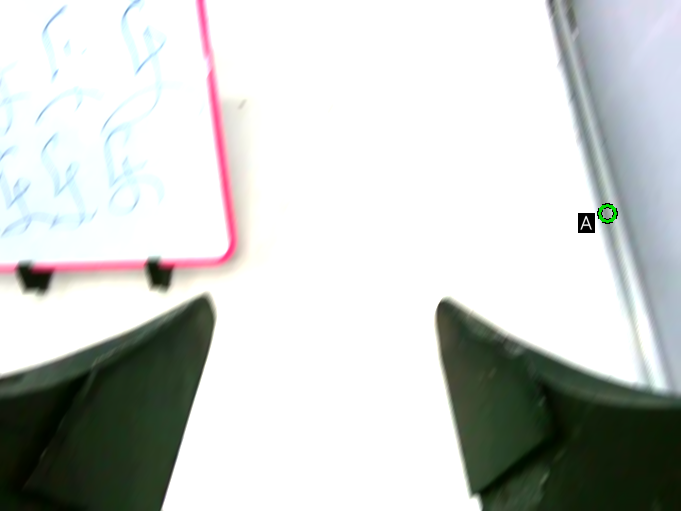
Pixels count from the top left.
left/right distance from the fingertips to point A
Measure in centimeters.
From here, 28.6 cm right.
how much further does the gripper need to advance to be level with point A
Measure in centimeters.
23.5 cm in the pointing direction.
